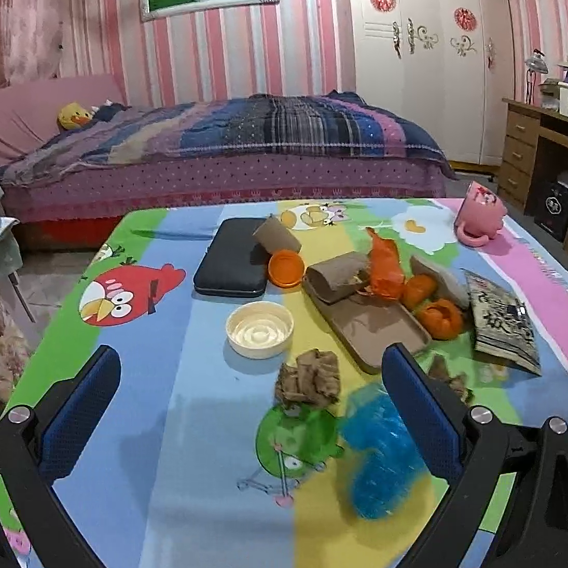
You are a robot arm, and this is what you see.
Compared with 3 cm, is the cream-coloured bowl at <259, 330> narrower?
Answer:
nope
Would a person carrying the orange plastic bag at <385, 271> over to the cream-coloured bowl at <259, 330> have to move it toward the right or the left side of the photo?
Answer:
left
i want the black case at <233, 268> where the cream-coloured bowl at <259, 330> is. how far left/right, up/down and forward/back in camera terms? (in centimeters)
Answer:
2.7 to the right / 5.3 down / 7.8 back
